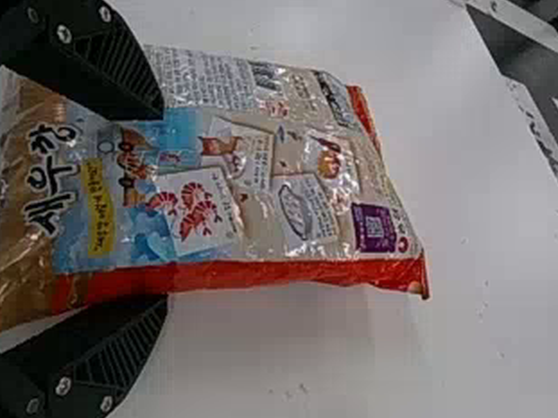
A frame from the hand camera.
Please report the distance between the lens and the spot at pixel <454, 217>. Answer in a sentence. Measured from the camera, the spot at pixel <454, 217> is 0.322 m away.
the depth at the spot at pixel <187, 391>? Answer in a sentence. As far as I can tell, the spot at pixel <187, 391> is 0.180 m from the camera.
Depth to the spot at pixel <210, 366>, please. Answer in a sentence. Looking through the camera, the spot at pixel <210, 366> is about 0.189 m away.
Please compute the straight-line distance between the spot at pixel <537, 79> and the spot at pixel <370, 225>. Answer in a sentence. The distance from the spot at pixel <537, 79> to the spot at pixel <370, 225> is 3.514 m.
Quick one: the spot at pixel <537, 79> nearer the lens than the spot at pixel <445, 300>? (yes/no) no
